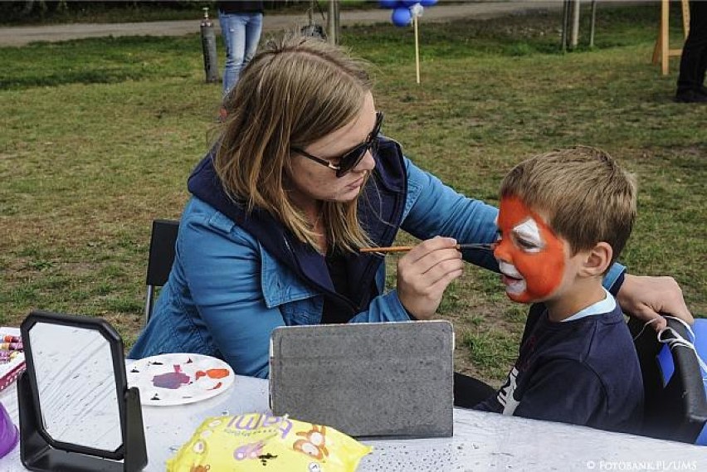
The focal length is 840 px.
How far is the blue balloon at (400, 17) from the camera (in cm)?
1057.8
